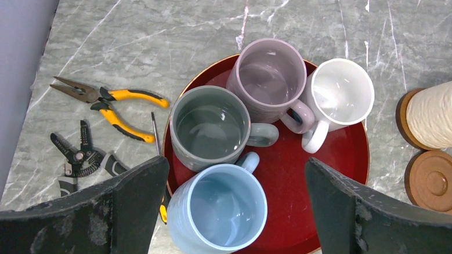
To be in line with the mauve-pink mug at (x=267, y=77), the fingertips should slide 4 cm to the right.
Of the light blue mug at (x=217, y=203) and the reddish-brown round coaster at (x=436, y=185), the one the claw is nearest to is the light blue mug.
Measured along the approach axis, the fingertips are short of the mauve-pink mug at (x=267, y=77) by 23 cm.
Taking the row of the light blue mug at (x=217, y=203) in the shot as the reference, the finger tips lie above it.
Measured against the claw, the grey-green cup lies left.
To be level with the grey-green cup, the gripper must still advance 15 cm.
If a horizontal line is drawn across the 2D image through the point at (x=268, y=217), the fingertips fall above it.
